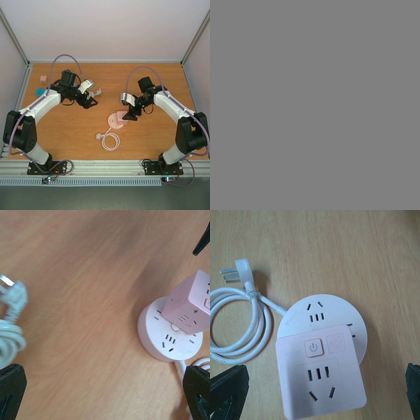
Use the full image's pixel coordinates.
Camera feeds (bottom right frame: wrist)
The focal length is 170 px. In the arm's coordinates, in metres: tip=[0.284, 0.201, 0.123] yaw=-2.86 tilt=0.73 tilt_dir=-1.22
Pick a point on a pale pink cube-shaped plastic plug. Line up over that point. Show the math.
Pale pink cube-shaped plastic plug: pixel (321, 372)
Spot straight below the gripper: (328, 371)
Gap right in the image ≈ -0.005 m
Gap up in the image ≈ -0.001 m
Image right, in the arm's axes = (cos(yaw), sin(yaw)) = (cos(-2.86), sin(-2.86)) = (-0.961, -0.278)
Image up, in the arm's axes = (-sin(yaw), cos(yaw)) = (0.278, -0.961)
Move = gap right × image right + gap up × image up = -0.005 × (-0.961, -0.278) + (-0.001) × (0.278, -0.961) = (0.005, 0.002) m
Target = tip + move = (0.284, 0.201) + (0.005, 0.002) = (0.289, 0.203) m
Distance to move = √(0.005² + 0.002²) = 0.005 m
Lined up to begin with (within 0.02 m)? 0.005 < 0.02, so yes
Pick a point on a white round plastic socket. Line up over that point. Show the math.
White round plastic socket: pixel (335, 308)
Spot straight below the gripper: (328, 371)
Gap right in the image ≈ 0.005 m
Gap up in the image ≈ 0.065 m
Image right, in the arm's axes = (cos(yaw), sin(yaw)) = (cos(-2.86), sin(-2.86)) = (-0.961, -0.278)
Image up, in the arm's axes = (-sin(yaw), cos(yaw)) = (0.278, -0.961)
Move = gap right × image right + gap up × image up = 0.005 × (-0.961, -0.278) + 0.065 × (0.278, -0.961) = (0.013, -0.064) m
Target = tip + move = (0.284, 0.201) + (0.013, -0.064) = (0.297, 0.137) m
Distance to move = √(0.013² + (-0.064)²) = 0.065 m
Lined up to begin with (within 0.02 m)? 0.065 ≥ 0.02, so no
